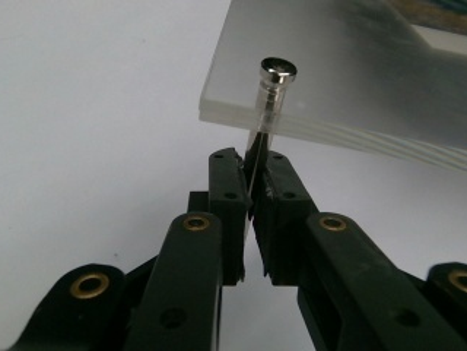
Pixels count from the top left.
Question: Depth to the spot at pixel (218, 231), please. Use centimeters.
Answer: 7.1 centimetres

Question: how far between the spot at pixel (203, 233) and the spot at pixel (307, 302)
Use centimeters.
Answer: 3.0 centimetres

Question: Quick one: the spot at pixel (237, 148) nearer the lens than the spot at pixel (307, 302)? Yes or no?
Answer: no

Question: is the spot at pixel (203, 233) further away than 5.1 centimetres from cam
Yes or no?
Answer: yes

